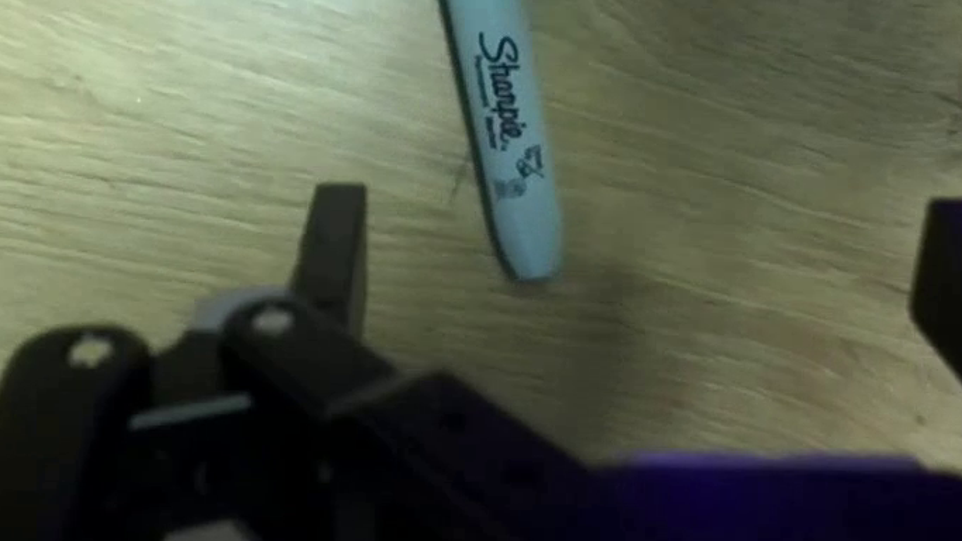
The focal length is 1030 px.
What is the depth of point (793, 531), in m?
0.09
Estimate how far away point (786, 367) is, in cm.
33.2
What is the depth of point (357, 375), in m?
0.11
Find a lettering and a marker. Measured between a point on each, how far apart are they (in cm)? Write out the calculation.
Lettering: pixel (502, 90), depth ≈ 29.2 cm
Marker: pixel (490, 33), depth ≈ 29.0 cm
Difference across the image ≈ 1.6 cm
Depth difference = 29.2 - 29.0 = 0.2 cm
Straight-line distance = sqrt(difference across the image^2 + depth difference^2) = sqrt(1.6^2 + 0.2^2) = 1.6 cm
